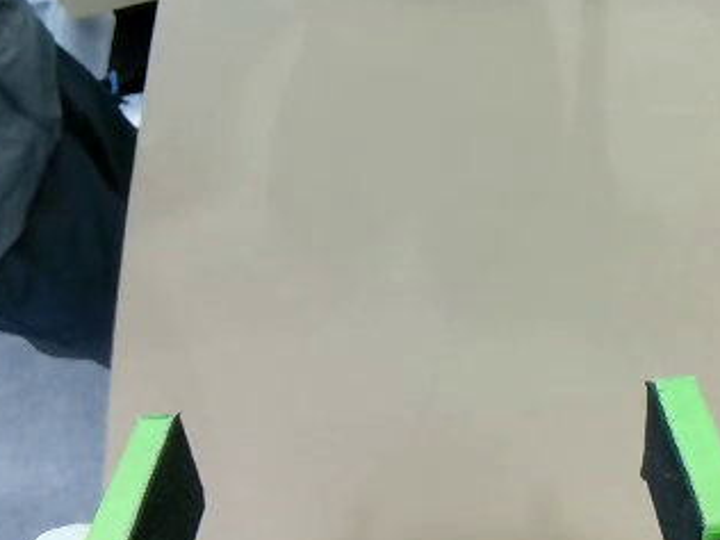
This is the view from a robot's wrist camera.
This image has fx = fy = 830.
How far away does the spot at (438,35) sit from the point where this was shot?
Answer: 58.6 cm
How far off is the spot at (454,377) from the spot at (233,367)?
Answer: 14.7 cm
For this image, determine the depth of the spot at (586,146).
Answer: 53.4 cm
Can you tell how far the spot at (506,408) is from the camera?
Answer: 49.5 cm
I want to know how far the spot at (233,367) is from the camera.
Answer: 54.6 cm
